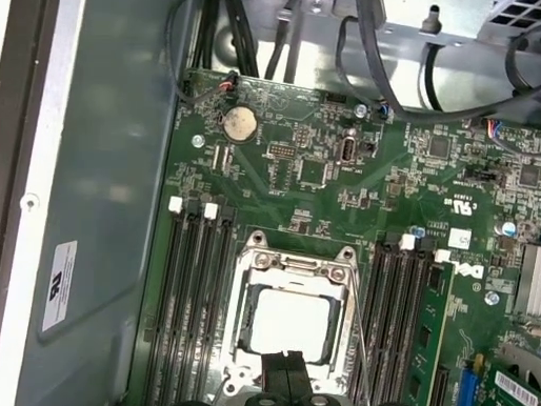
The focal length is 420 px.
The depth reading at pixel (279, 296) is 24.7 cm.
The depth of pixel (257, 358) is 24.8 cm.
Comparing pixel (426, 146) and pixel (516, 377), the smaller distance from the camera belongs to pixel (516, 377).
